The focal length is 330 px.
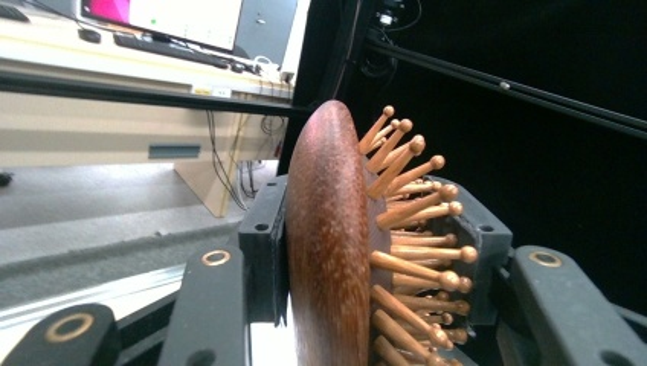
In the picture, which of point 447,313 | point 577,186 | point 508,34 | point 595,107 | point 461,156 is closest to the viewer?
point 447,313

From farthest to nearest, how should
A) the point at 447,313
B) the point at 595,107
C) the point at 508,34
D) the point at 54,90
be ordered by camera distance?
the point at 508,34
the point at 595,107
the point at 54,90
the point at 447,313

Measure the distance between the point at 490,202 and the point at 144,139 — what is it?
130.1 cm

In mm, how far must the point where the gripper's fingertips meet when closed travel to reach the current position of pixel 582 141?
1048

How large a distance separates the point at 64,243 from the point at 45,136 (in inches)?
16.59

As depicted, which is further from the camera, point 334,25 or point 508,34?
point 334,25

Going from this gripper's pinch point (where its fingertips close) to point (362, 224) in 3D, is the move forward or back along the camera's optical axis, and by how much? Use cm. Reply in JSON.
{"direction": "back", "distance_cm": 4.2}

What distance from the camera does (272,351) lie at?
1.352ft

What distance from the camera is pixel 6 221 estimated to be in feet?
4.13

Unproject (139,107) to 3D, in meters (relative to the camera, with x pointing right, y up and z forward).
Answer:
(-0.683, 0.281, 1.219)

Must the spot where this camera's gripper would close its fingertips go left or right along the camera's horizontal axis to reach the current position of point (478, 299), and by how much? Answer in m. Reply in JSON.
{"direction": "right", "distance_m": 0.029}

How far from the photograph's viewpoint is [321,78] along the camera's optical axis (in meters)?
1.33

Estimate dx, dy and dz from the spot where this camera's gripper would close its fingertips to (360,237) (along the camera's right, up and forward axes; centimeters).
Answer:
(-0.2, -0.4, -4.3)

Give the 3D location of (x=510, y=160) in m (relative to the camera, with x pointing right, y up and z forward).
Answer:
(0.588, 0.071, 1.040)

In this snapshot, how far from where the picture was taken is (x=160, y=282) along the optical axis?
498mm

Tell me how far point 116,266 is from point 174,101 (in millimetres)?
697

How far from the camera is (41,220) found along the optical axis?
1317 millimetres

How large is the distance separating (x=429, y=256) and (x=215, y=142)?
151.3cm

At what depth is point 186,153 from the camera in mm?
1443

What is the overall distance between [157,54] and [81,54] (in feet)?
1.04

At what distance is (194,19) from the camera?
4.826ft

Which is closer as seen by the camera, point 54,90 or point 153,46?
point 54,90

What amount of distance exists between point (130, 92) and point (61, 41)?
14.37 inches

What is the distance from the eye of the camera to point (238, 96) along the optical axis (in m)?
1.43

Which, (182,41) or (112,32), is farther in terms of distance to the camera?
(182,41)

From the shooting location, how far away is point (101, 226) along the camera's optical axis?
54.73 inches

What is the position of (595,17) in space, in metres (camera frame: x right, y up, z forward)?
(0.706, 0.431, 0.855)
